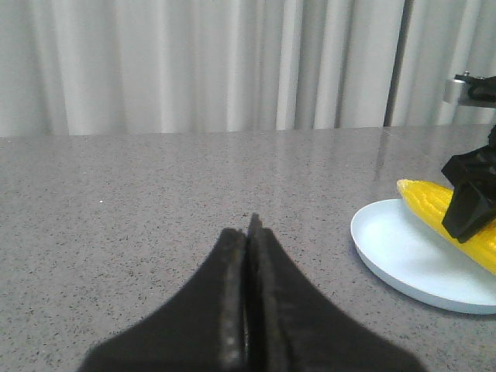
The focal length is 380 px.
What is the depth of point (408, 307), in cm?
33.4
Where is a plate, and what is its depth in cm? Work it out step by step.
Pixel: (398, 247)
Edge pixels: (357, 211), (482, 313)
Apparent span = √((482 - 357)² + (313 - 211)²) = 161 px
Physical span ≈ 15.7 cm
Distance from the camera = focal length × physical span / apparent span = 380 × 15.7 / 161 = 37.1 cm
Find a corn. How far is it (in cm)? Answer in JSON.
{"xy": [428, 199], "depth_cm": 40.9}
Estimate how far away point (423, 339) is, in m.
0.303
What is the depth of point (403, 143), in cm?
73.5
